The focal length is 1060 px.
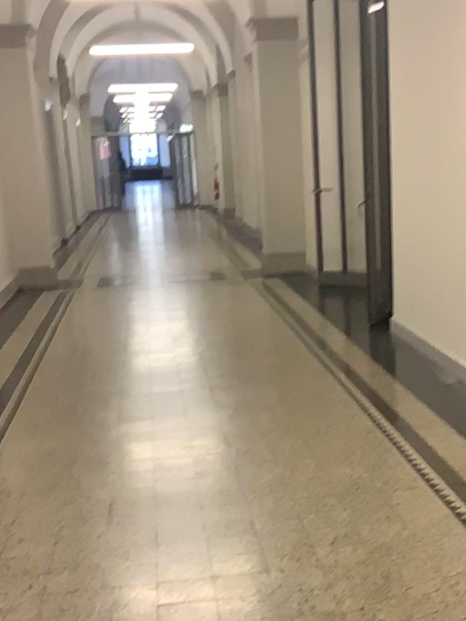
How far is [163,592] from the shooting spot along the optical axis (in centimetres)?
363

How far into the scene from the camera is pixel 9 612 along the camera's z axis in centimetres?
356

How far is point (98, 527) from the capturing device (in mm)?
4292

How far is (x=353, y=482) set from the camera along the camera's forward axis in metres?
4.65

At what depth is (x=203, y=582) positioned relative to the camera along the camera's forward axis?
369 centimetres
